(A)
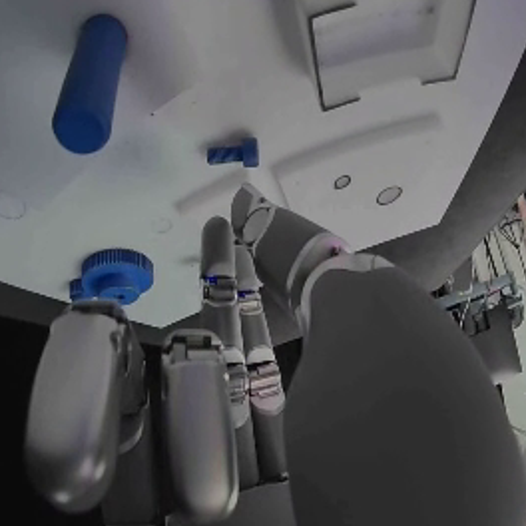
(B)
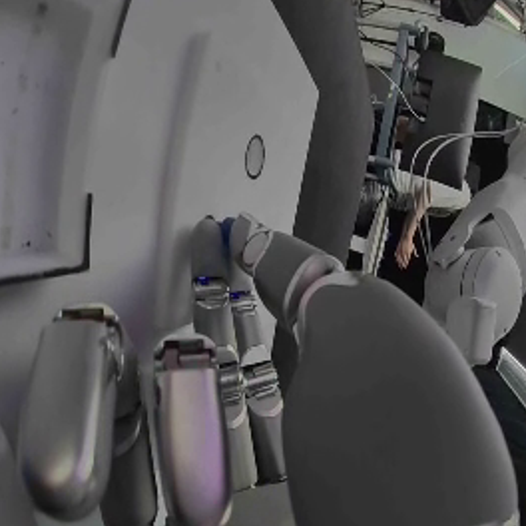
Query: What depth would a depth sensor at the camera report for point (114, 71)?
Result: 8.2 cm or so.
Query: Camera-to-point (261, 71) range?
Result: Estimated at 16.1 cm.
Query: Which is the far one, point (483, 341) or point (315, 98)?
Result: I'd go with point (315, 98).
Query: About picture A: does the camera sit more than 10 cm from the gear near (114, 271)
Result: yes
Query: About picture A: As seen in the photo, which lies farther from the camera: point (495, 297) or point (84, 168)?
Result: My answer is point (495, 297).
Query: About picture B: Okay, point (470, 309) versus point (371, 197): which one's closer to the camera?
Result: Point (470, 309), by the look of it.
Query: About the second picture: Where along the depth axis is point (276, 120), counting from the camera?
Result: Estimated at 18.9 cm.
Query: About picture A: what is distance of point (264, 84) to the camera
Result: The depth is 12.2 cm.
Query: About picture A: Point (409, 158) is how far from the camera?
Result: The camera is 17.1 cm from point (409, 158).
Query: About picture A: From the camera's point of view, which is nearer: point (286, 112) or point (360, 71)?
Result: Point (360, 71) sits closer.
